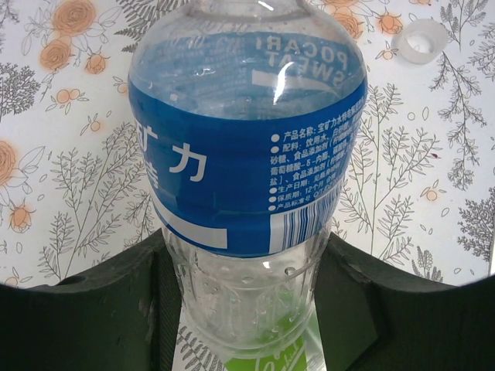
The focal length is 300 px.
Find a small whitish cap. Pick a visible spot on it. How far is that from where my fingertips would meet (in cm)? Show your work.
Where the fingertips would meet: pixel (247, 224), depth ≈ 14.9 cm
Small whitish cap: pixel (423, 39), depth ≈ 24.6 cm
Ahead = object depth − fingertip depth = 24.6 − 14.9 = 9.7 cm
Right of the fingertips ≈ 14.5 cm
Down from the fingertips ≈ -14.0 cm
Distance = √(ahead² + right² + down²) = √(9.7² + 14.5² + (-14.0)²) = 22.4 cm
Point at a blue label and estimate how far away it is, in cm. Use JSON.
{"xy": [243, 187], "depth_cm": 6.7}
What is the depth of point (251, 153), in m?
0.062
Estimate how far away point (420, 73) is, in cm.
23.9
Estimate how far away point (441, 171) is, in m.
0.220
